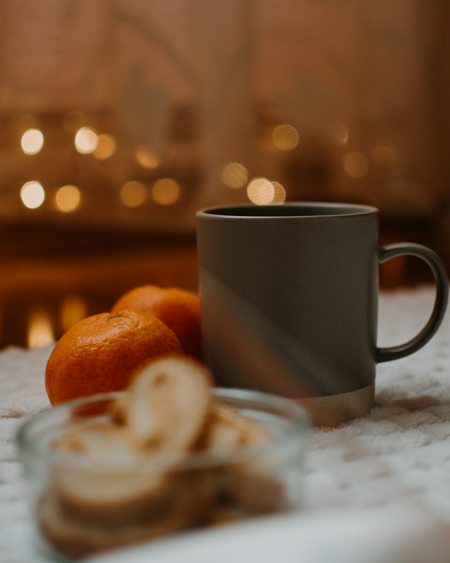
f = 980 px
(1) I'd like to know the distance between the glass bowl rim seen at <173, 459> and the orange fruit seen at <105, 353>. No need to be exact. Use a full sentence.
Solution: The real-world distance between the glass bowl rim seen at <173, 459> and the orange fruit seen at <105, 353> is approximately 14 centimeters.
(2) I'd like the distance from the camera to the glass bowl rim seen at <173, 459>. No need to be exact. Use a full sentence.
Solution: In this image, the depth of the glass bowl rim seen at <173, 459> is roughly 32 centimeters.
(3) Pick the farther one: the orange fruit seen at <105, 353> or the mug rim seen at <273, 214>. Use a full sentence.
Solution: Of the orange fruit seen at <105, 353> and the mug rim seen at <273, 214>, the camera is farther from the mug rim.
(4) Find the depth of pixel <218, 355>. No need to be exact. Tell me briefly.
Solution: Along the camera's viewing axis, pixel <218, 355> is 47 centimeters out.
